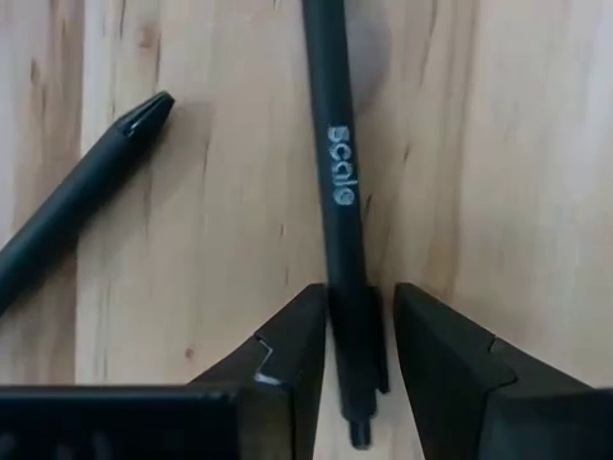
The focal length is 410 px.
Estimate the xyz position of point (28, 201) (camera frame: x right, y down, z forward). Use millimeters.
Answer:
(-69, -7, 106)

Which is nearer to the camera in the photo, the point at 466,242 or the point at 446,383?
the point at 446,383

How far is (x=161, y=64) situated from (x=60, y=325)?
0.071m

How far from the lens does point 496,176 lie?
10.1cm

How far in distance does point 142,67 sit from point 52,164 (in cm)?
3.3

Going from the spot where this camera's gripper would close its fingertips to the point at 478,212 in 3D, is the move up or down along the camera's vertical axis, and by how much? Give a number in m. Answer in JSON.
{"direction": "up", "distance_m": 0.024}

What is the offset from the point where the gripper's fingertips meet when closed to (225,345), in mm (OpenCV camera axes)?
(-37, 10, 1)

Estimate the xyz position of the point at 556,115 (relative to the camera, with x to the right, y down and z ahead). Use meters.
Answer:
(0.062, -0.028, 0.098)

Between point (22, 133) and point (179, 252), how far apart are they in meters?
0.047

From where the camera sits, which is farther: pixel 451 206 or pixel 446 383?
pixel 451 206

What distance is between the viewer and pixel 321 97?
9.1 centimetres

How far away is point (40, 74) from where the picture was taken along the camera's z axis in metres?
0.102

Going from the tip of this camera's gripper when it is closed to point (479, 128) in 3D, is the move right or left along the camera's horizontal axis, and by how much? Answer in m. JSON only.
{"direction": "right", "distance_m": 0.026}

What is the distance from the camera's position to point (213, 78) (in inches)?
3.95

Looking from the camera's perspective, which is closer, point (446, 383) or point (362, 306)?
point (446, 383)

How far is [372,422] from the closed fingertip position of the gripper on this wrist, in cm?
3.2

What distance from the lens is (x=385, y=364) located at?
10.3cm

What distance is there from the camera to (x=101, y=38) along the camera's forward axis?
0.100 meters

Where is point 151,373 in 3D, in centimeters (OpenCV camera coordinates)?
(-4.1, 3.8, 11.1)

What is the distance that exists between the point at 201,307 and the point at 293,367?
5.1 cm

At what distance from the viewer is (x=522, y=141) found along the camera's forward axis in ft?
0.326

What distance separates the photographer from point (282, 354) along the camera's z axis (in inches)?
2.63

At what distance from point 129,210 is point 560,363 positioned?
11.9 cm

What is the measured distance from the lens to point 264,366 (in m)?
0.063
